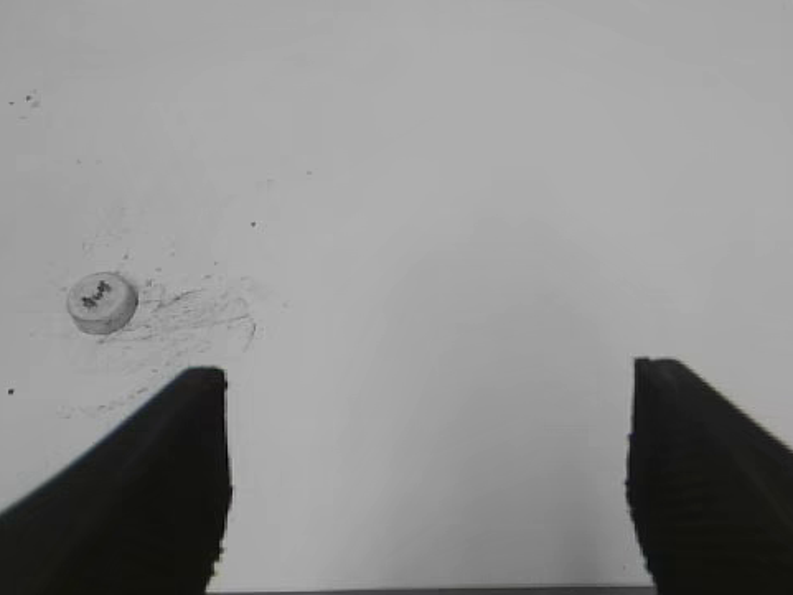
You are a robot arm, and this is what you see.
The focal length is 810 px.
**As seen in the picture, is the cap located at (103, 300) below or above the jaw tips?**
In the picture, the cap located at (103, 300) is above the jaw tips.

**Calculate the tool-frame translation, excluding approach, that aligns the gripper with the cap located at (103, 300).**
It's 15.2 centimeters to the left and 10.4 centimeters down in the gripper's frame.

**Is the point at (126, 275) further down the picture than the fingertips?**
No.

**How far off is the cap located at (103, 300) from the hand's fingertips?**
I'd put it at 30.6 centimeters.

